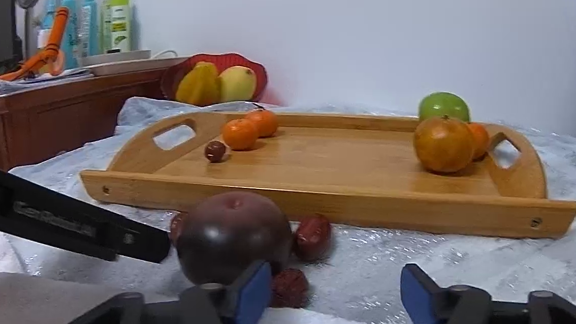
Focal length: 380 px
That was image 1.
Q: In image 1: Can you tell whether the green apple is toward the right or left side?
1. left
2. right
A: 2
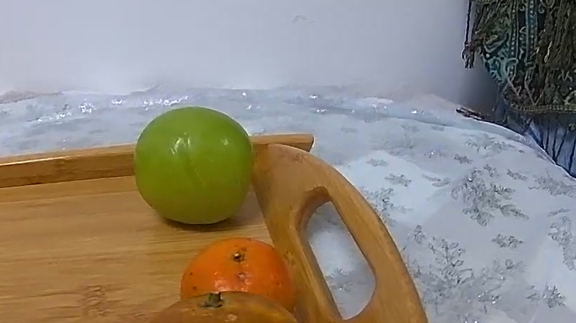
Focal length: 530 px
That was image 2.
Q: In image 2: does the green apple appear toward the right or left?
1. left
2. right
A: 1
